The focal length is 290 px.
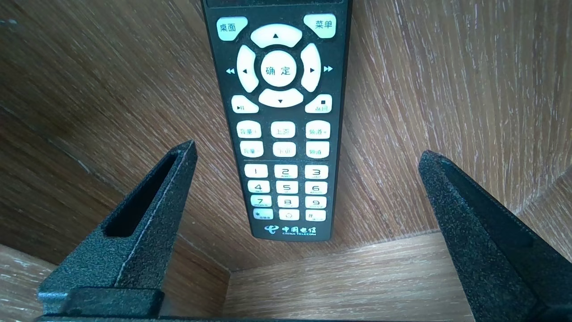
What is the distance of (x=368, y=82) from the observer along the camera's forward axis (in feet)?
0.435

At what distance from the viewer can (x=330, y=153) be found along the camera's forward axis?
135 millimetres

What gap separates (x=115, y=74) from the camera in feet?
0.443

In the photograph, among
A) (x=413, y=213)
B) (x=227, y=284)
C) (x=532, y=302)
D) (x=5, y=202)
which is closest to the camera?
(x=532, y=302)

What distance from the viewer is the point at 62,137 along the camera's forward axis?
0.526ft

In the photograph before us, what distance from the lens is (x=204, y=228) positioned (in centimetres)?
22.1

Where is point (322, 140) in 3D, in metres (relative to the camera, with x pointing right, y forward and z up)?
(0.016, 0.131, 0.012)

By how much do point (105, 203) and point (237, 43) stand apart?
0.141m

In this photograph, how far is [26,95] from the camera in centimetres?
14.3

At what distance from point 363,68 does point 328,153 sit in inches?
1.60

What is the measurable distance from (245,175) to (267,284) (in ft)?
0.432

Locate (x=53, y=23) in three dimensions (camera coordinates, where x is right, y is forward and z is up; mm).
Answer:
(-98, 120, 60)

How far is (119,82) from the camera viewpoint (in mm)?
138

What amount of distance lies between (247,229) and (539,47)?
0.193m

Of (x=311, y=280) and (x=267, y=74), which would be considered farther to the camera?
(x=311, y=280)

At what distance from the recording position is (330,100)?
0.117m

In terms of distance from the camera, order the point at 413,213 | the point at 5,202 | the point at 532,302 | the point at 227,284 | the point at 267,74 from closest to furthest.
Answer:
1. the point at 532,302
2. the point at 267,74
3. the point at 5,202
4. the point at 413,213
5. the point at 227,284

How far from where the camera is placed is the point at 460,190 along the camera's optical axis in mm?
91

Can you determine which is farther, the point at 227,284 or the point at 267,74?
the point at 227,284

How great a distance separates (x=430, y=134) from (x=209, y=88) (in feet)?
0.376

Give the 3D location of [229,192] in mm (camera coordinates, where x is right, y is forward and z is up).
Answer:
(-37, 190, -17)

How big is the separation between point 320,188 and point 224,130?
60mm
